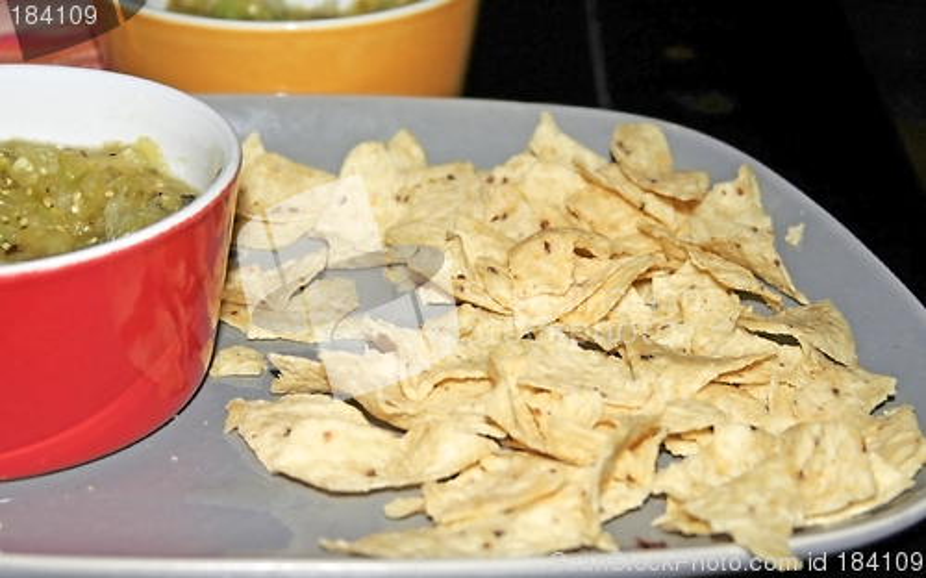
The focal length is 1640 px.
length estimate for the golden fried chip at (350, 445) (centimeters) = 6.5
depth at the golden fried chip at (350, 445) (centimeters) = 41.0
